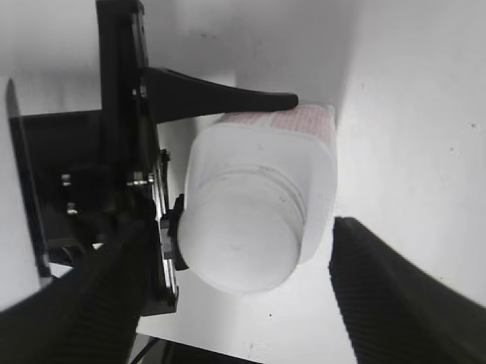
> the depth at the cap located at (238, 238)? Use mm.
Depth: 110 millimetres.
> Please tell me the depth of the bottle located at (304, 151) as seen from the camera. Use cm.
Roughly 13 centimetres from the viewpoint.
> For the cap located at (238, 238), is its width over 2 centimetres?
yes
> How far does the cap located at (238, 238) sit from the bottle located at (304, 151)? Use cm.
4 centimetres or so.
